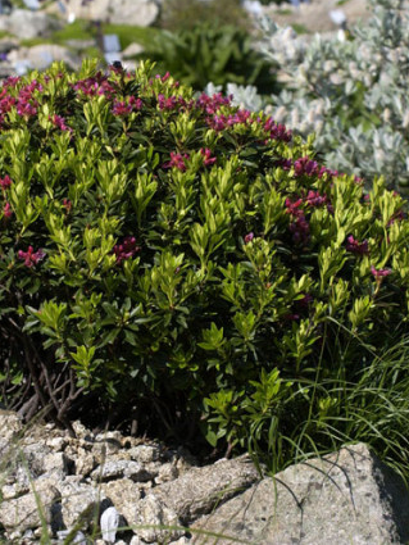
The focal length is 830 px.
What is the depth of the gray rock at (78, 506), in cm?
278.5
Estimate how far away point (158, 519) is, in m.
2.773
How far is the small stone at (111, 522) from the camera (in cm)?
273.2
